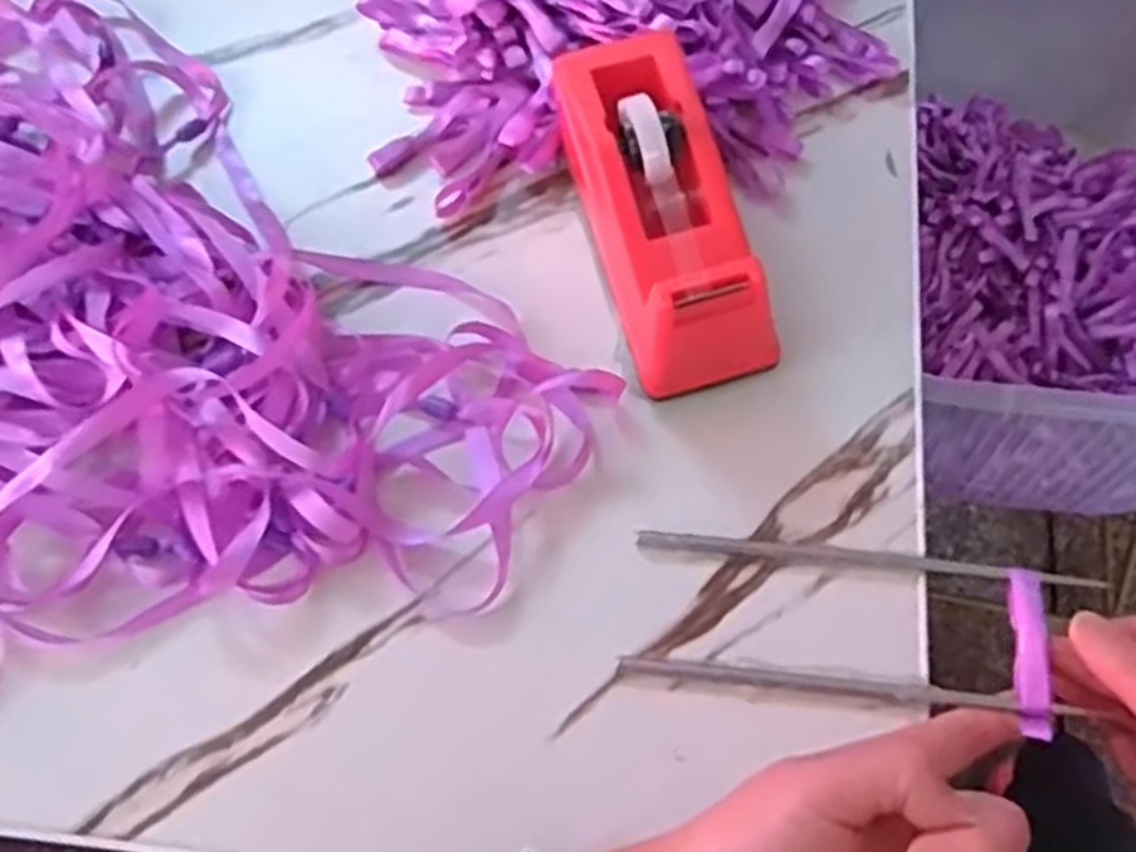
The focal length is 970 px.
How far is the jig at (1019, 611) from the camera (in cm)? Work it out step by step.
Edges: (639, 548), (1046, 614)
Physical size ≈ 15.7 cm
Size in pixels = √((1046 - 639)² + (614 - 548)²) = 412 px
Distance from the camera = focal length × physical size / size in pixels = 970 × 15.7 / 412 = 37.0 cm
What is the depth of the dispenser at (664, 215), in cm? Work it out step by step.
Edges: (602, 43), (718, 386)
Physical size ≈ 15.8 cm
Size in pixels = √((718 - 602)² + (386 - 43)²) = 362 px
Distance from the camera = focal length × physical size / size in pixels = 970 × 15.8 / 362 = 42.3 cm
